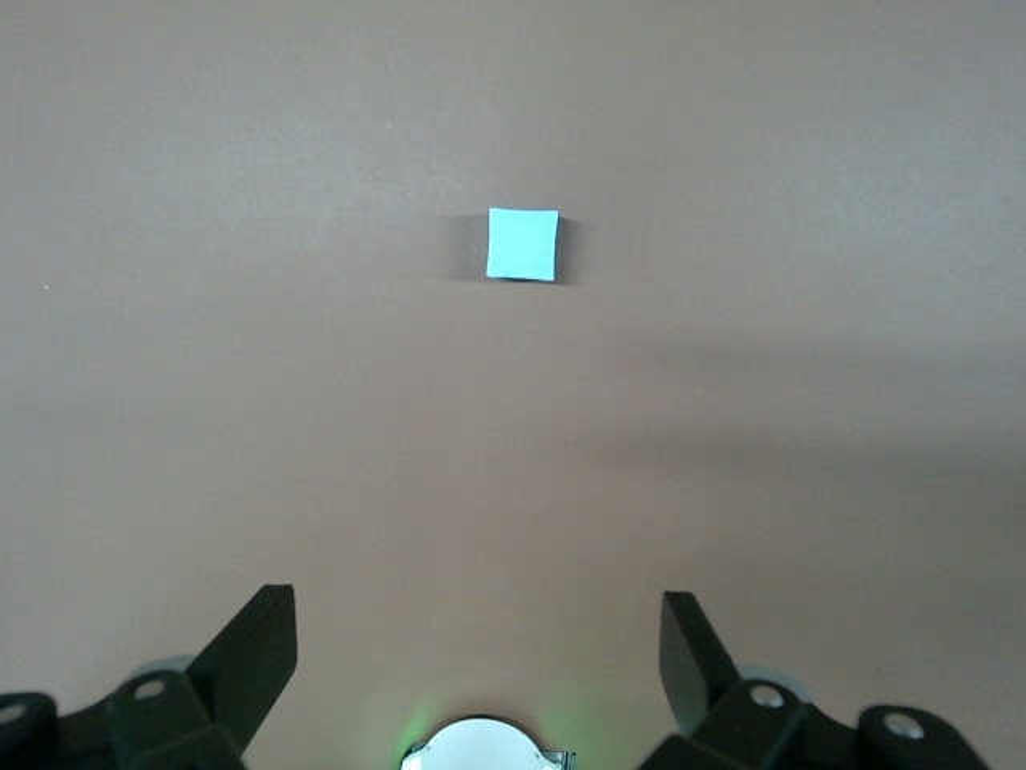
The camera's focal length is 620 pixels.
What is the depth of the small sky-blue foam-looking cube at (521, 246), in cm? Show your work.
Real size ≈ 6.2 cm
Opposite edges: (520, 278), (523, 210)
Apparent size = √((523 - 520)² + (278 - 210)²) = 68 px
Distance = focal length × real size / apparent size = 620 × 6.2 / 68 = 56.5 cm
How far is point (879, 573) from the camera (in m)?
0.658
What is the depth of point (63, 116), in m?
0.586
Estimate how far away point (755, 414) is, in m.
0.626
